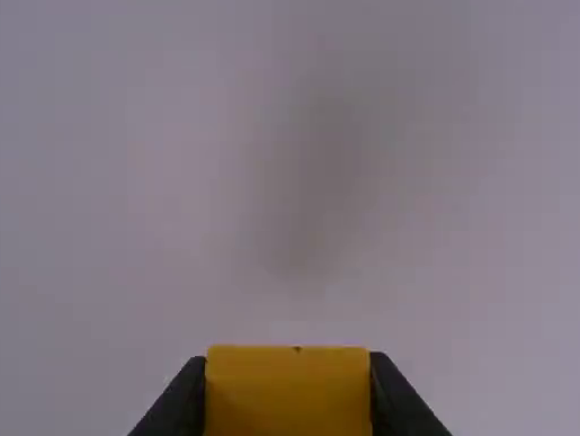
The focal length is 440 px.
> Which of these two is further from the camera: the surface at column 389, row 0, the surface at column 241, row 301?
The surface at column 241, row 301.
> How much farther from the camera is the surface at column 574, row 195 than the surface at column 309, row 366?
104 mm.
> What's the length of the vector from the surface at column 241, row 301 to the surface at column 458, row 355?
105 mm.
